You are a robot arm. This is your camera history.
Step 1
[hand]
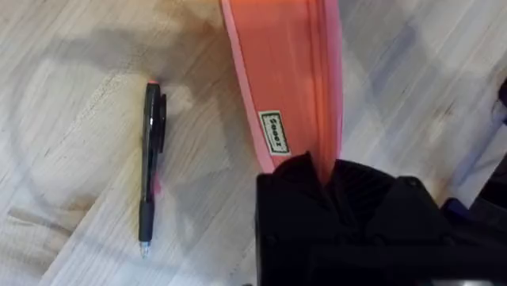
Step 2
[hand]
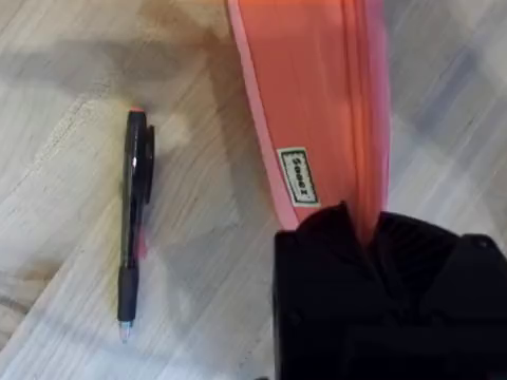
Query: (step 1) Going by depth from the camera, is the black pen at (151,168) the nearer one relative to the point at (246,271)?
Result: yes
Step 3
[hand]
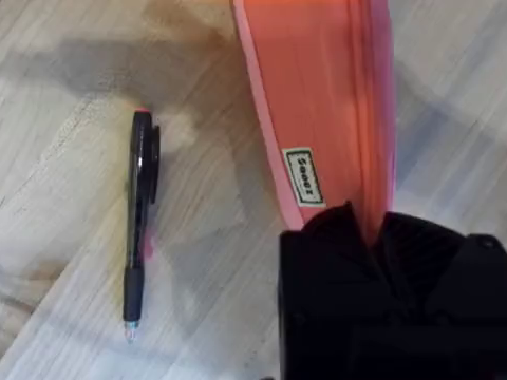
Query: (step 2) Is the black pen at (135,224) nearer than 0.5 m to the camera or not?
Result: yes
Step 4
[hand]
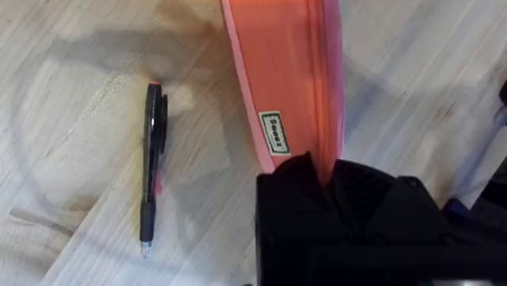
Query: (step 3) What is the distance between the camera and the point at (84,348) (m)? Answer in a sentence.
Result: The point at (84,348) sits 0.245 m from the camera.
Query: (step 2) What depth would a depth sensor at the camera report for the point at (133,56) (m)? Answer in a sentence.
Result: Judging by eye, the point at (133,56) is 0.228 m from the camera.
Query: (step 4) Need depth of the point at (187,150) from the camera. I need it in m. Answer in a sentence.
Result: In camera coordinates, the point at (187,150) has a depth of 0.245 m.
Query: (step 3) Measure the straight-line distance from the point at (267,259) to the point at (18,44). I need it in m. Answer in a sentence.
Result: Going straight from the point at (267,259) to the point at (18,44) covers 0.193 m.
